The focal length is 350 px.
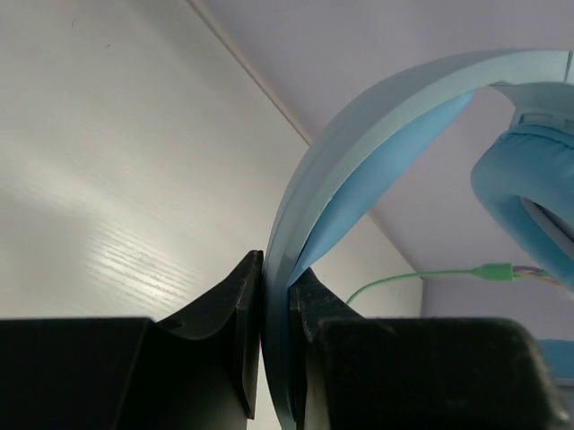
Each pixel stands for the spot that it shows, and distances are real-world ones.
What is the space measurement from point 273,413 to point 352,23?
487 millimetres

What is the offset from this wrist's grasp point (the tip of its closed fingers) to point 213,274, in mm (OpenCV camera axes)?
(-80, 45, 245)

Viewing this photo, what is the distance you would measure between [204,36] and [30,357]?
0.459m

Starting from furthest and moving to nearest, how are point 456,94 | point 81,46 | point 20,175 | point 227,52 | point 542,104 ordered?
point 227,52 > point 81,46 > point 20,175 > point 542,104 > point 456,94

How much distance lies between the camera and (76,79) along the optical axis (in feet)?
0.979

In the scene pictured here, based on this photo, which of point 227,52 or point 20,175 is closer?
point 20,175

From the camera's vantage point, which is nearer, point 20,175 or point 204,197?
point 20,175

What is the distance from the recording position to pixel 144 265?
1.089ft

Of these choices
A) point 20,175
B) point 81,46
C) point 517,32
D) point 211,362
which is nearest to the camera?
point 211,362

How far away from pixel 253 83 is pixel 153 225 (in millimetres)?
250

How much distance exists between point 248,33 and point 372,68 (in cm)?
16.5

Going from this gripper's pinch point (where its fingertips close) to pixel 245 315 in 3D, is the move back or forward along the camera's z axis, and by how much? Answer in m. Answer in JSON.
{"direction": "back", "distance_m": 0.061}

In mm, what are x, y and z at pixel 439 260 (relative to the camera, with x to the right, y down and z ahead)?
(357, 96, 835)

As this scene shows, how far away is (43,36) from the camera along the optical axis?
281mm

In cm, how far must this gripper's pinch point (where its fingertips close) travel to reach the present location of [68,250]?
21.9

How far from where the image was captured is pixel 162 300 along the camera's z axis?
1.128ft

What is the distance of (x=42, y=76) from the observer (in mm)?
278

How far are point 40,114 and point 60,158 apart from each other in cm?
3.6

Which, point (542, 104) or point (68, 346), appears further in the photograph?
point (542, 104)

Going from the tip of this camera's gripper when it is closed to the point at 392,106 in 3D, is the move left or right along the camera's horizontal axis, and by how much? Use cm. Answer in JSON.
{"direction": "right", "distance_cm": 3.6}

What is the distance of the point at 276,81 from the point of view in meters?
0.506

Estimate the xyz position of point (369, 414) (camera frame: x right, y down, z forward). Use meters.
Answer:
(0.006, 0.016, 0.028)

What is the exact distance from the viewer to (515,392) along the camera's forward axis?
0.094ft

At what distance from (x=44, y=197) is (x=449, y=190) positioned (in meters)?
0.585

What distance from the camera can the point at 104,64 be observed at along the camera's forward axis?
0.318 metres

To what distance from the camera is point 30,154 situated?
26.7cm

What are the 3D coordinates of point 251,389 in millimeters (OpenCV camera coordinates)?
(-11, 50, 103)
